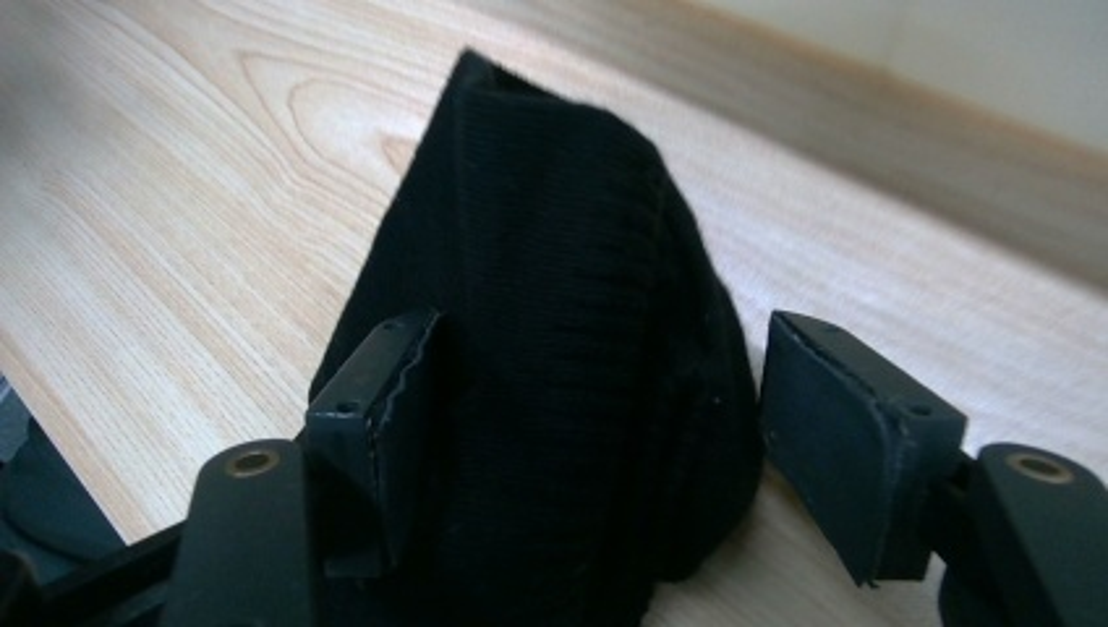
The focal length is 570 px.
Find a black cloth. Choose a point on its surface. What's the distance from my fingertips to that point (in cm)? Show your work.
Where the fingertips would meet: pixel (597, 346), depth ≈ 11.2 cm
Black cloth: pixel (594, 466), depth ≈ 8.3 cm
Forward = object depth - fingertip depth = 8.3 - 11.2 = -2.9 cm
Right of the fingertips ≈ -0.3 cm
Down from the fingertips ≈ 1.6 cm
Distance = sqrt(forward^2 + right^2 + down^2) = sqrt((-2.9)^2 + (-0.3)^2 + 1.6^2) = 3.3 cm
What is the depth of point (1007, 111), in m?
0.107
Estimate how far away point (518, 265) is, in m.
0.087
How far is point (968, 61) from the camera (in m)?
0.102
